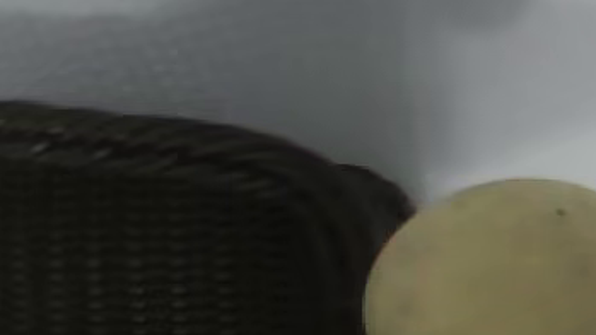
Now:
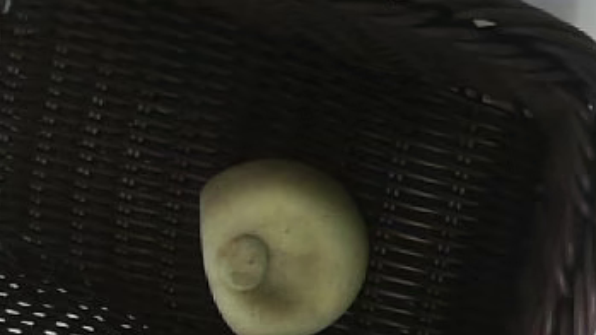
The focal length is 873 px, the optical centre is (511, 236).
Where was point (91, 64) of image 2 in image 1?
[6, 230]
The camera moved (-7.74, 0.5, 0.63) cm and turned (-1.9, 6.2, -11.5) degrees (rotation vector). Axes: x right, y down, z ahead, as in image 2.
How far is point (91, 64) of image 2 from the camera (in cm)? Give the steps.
Match in image 1: (6, 230)
Lens distortion: too large to triangulate
Estimated depth ~ 31.3 cm
